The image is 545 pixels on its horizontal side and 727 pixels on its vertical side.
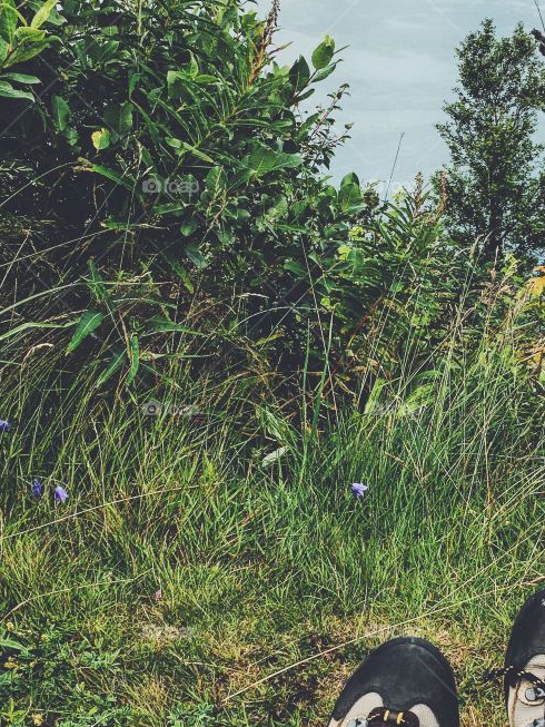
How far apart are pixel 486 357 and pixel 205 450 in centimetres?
94

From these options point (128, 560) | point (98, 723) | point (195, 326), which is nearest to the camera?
point (98, 723)

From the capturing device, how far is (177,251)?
2408 millimetres

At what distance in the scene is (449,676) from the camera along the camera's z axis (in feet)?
5.75

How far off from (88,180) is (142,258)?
30cm

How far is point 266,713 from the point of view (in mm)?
1765

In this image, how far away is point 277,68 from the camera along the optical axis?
2589mm

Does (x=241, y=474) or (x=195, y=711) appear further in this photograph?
(x=241, y=474)

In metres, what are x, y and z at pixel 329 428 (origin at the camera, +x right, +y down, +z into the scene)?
(0.18, 0.19, 2.46)

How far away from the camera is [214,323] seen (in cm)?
248

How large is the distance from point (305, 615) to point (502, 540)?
59cm

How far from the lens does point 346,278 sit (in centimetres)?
256

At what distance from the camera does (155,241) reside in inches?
94.0

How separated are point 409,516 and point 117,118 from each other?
1.35m

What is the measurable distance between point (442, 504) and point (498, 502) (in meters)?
0.17

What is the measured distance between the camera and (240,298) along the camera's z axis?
2.46 metres

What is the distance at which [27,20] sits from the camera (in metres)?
2.21

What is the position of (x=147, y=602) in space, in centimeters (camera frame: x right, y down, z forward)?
(-29, 57, 200)

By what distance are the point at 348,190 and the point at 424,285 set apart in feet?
1.31

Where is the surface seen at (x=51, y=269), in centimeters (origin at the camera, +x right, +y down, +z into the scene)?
(-63, -27, 245)

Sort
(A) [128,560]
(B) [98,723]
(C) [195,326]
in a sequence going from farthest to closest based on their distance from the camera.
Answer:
(C) [195,326] > (A) [128,560] > (B) [98,723]

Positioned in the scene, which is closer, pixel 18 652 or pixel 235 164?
pixel 18 652
